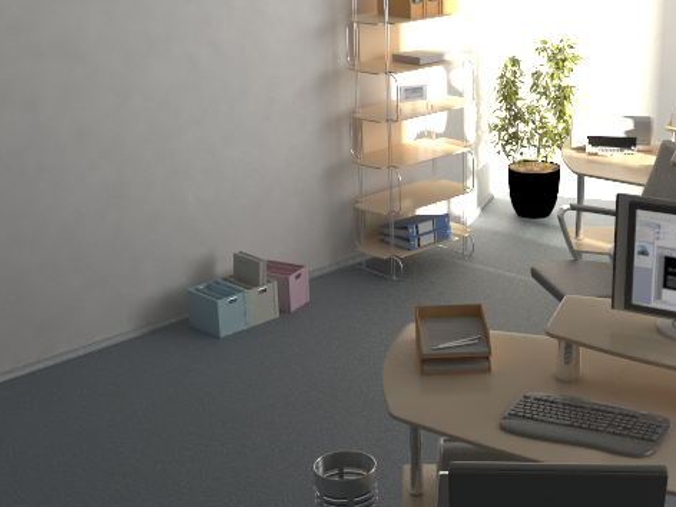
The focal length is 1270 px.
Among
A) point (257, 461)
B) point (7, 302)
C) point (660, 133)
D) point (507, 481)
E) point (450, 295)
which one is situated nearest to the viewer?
point (507, 481)

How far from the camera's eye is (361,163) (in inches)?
269

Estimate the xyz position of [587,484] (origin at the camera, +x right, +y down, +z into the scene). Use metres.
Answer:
(0.55, 0.51, 2.74)

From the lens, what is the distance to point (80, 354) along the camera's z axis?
6.15 m

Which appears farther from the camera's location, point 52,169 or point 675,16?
point 675,16

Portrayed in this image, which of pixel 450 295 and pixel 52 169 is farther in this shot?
pixel 450 295

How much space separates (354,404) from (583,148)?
2031mm

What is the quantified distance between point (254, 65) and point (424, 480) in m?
2.90

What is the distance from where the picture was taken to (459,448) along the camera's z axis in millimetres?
4150

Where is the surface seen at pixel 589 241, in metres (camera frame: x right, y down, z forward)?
(1.32, -0.07, 6.59)

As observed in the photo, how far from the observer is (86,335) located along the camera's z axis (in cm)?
618

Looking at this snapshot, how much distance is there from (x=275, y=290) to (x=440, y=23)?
195 cm

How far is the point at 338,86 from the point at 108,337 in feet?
5.99

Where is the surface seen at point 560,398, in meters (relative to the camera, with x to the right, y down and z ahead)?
(0.66, 0.43, 3.74)

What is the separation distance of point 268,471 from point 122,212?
1.75 meters

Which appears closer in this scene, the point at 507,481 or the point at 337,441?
the point at 507,481

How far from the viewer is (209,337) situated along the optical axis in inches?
248

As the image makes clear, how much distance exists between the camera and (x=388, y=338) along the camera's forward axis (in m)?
6.18

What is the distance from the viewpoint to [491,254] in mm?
7309

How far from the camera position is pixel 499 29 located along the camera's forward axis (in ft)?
26.9

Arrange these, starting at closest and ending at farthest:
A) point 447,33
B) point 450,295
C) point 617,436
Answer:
point 617,436 → point 450,295 → point 447,33

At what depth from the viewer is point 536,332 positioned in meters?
6.17

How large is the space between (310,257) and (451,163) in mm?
1178
